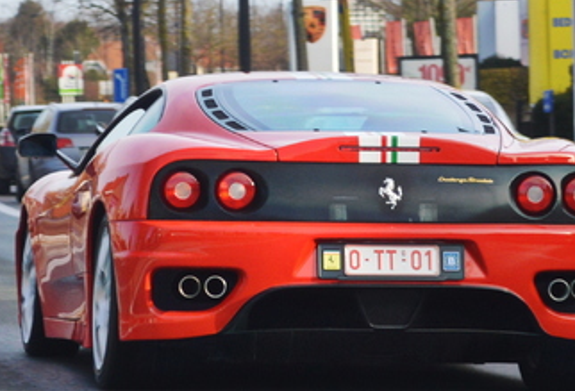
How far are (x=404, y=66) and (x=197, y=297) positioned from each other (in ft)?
64.3

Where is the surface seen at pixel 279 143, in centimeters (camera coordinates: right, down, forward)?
(-3, -19, 732)

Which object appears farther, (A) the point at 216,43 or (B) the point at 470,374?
(A) the point at 216,43

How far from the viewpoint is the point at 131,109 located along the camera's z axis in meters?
8.78

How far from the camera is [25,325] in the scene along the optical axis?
9.54m

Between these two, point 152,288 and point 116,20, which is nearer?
point 152,288

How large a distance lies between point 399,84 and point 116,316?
5.69ft

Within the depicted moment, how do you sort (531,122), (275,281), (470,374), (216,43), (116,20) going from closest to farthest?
(275,281), (470,374), (531,122), (116,20), (216,43)

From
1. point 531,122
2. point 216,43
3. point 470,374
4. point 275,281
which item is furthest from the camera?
point 216,43

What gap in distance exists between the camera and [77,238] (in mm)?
8375

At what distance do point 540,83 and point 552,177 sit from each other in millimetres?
24153

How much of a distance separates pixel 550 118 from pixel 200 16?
49821 mm

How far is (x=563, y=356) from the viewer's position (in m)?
7.89

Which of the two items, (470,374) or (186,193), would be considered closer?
(186,193)

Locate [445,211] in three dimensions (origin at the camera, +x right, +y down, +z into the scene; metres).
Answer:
(0.57, 0.06, 7.24)

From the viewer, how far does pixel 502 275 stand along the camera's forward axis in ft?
23.8

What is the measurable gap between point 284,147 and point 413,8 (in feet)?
205

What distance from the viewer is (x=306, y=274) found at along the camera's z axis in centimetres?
716

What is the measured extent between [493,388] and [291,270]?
4.57ft

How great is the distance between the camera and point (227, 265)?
7.19 metres

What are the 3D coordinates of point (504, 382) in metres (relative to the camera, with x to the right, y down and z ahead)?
(0.91, 0.79, 8.38)

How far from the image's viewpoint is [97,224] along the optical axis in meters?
7.99

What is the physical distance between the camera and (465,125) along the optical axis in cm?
787
